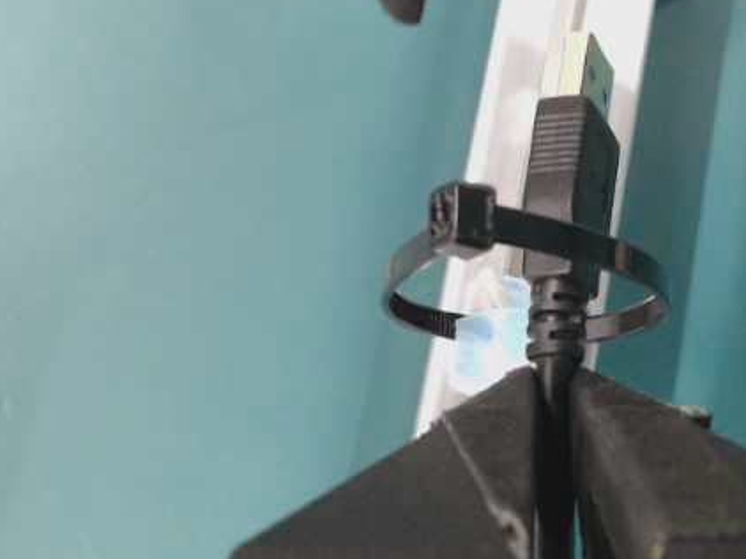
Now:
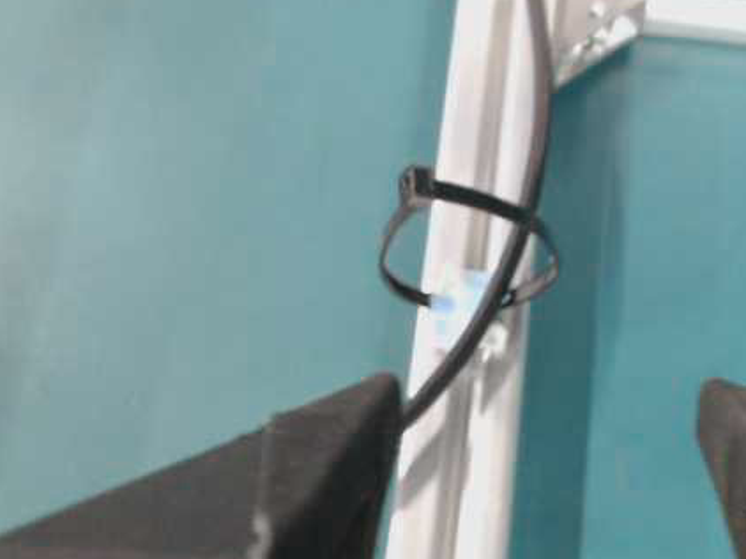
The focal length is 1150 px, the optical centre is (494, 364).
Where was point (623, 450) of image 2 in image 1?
hidden
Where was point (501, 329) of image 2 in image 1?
hidden
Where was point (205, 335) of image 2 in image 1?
[122, 312]
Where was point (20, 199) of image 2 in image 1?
out of view
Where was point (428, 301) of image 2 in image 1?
[451, 328]
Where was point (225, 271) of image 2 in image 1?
[156, 217]
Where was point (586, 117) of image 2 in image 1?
[693, 27]
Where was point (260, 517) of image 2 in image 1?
on the gripper
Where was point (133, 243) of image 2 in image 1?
[24, 161]
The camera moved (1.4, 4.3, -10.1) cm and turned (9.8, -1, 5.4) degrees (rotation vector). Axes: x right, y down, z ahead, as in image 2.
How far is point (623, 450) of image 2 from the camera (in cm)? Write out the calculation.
Same point in image 1: hidden, so can't triangulate
Depth by eye ≈ 31.8 cm
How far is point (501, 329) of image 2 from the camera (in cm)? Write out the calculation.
Same point in image 1: hidden, so can't triangulate
Depth by eye ≈ 29.4 cm
